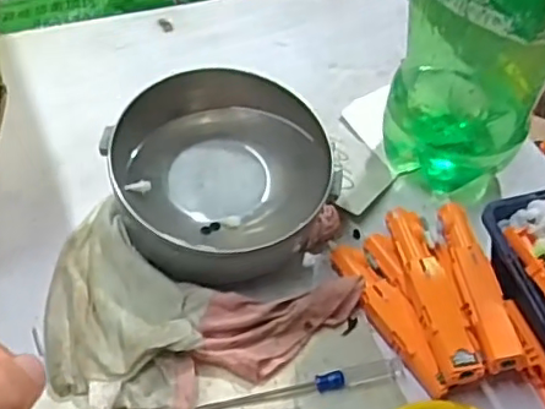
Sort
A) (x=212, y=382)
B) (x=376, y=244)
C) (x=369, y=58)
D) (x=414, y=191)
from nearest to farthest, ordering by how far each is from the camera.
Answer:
(x=212, y=382) < (x=376, y=244) < (x=414, y=191) < (x=369, y=58)

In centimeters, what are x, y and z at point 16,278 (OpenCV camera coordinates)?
(-17.5, 5.1, 46.6)

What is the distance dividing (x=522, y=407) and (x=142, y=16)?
1.568ft

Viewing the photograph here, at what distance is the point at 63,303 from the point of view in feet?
1.434

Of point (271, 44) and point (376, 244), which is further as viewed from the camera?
point (271, 44)

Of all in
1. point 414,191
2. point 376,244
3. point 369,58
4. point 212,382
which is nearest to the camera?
point 212,382

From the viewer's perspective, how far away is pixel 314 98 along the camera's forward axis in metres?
0.609

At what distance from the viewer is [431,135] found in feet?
1.795

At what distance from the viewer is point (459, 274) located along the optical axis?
0.447 metres

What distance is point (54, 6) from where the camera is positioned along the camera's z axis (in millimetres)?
688

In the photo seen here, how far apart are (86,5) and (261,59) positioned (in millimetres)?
189

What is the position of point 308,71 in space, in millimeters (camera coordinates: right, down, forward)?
(31, -119, 633)

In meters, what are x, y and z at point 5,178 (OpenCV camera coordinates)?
(-0.204, -0.020, 0.524)

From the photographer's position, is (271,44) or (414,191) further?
(271,44)

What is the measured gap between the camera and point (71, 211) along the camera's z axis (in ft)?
1.667

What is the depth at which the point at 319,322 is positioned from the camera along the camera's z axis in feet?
1.450

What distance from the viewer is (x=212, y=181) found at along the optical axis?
18.98 inches

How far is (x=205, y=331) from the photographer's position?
0.424 metres

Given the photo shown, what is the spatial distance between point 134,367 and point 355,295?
0.488ft

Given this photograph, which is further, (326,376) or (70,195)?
(70,195)

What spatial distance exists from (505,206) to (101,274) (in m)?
0.262

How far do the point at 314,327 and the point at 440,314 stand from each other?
7.9 centimetres

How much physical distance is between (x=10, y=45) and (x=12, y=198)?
7.51 inches
